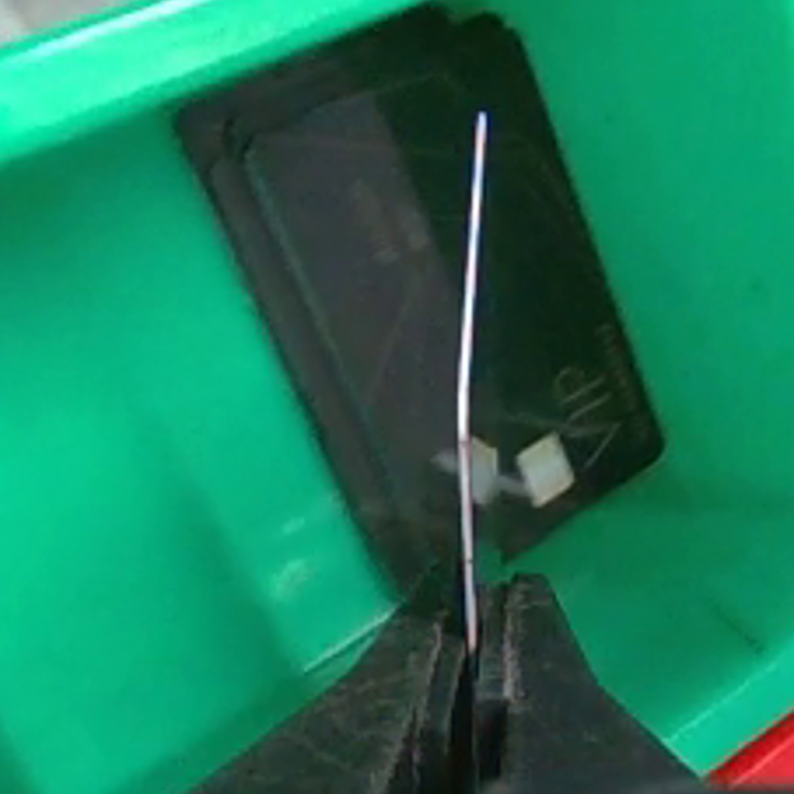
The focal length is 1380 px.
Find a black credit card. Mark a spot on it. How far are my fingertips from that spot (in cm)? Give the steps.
Where the fingertips would meet: at (511, 579), depth ≈ 14.9 cm
Black credit card: at (330, 155), depth ≈ 22.8 cm
Forward = object depth - fingertip depth = 22.8 - 14.9 = 7.9 cm
Right of the fingertips ≈ -3.2 cm
Down from the fingertips ≈ -6.1 cm
Straight-line distance = √(forward² + right² + down²) = √(7.9² + (-3.2)² + (-6.1)²) = 10.5 cm
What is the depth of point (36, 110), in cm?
13.6
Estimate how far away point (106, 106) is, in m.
0.139
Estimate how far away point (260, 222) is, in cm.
22.5
